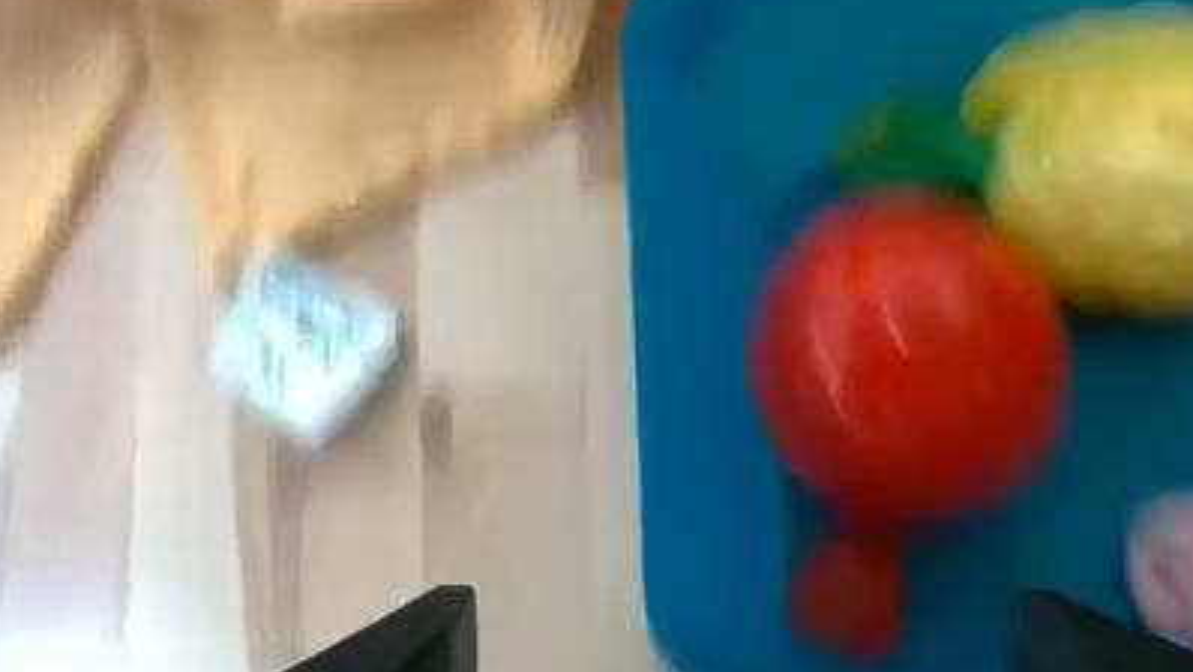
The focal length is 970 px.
**Question:** Which side should I shove the red fruit at x=849, y=574 from, left or right, so it slides out of the frame across the closer side edge? Answer in JSON.
**Answer:** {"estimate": "left"}

**Question:** If the photo were a map with north at the top, would the glossy red tomato at x=909, y=334 be south of the red fruit at x=849, y=574? Answer in JSON.
**Answer:** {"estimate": "no"}

**Question:** A vertical line starts at the photo's centre and slides sideways. To cross the red fruit at x=849, y=574 before reaching a side edge, which way should it slide, right or left? Answer in JSON.
**Answer:** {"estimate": "right"}

